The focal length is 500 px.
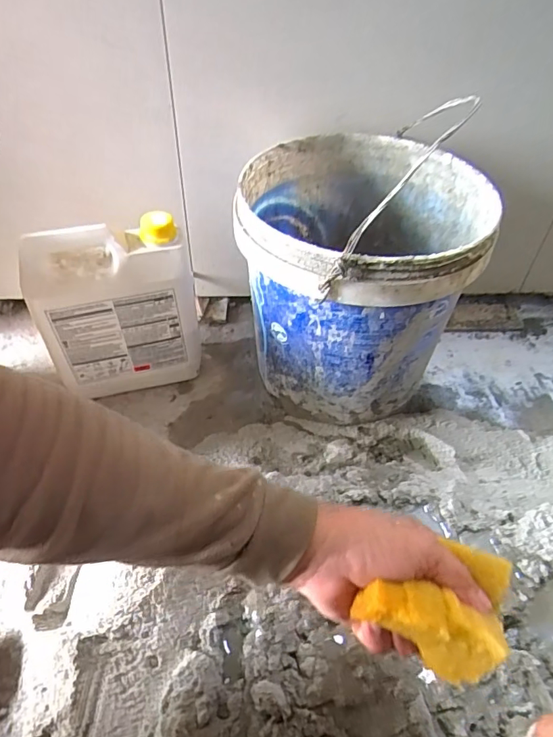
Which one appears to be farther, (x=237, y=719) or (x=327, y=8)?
(x=327, y=8)

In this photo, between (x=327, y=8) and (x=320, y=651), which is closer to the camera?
(x=320, y=651)

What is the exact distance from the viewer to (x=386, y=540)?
296mm

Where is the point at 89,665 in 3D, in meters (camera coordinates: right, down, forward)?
(-0.171, 0.271, 0.452)

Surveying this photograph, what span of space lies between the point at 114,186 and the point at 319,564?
66.4 cm

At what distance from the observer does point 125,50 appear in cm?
60.4

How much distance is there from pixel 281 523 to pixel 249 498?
24mm

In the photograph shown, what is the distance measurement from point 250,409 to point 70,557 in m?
0.504

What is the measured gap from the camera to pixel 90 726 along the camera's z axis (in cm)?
42.6

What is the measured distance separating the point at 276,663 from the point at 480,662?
204 mm

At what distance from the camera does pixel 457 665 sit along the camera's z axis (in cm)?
29.2

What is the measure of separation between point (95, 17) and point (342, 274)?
429 mm

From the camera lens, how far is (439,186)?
0.674 metres

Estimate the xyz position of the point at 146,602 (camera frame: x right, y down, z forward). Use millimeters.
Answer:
(-127, 227, 482)

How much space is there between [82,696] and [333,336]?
0.427m

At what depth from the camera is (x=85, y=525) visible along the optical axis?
0.253 metres

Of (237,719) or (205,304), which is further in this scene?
(205,304)

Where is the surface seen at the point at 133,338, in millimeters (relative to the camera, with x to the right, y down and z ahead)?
(-196, -41, 682)

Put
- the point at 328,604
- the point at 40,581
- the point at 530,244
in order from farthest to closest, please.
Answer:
the point at 530,244 → the point at 40,581 → the point at 328,604

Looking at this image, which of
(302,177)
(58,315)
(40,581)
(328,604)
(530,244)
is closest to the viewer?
(328,604)

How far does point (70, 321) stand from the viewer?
2.092 feet

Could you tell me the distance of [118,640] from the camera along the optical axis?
0.465 m

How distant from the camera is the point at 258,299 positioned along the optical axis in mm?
626
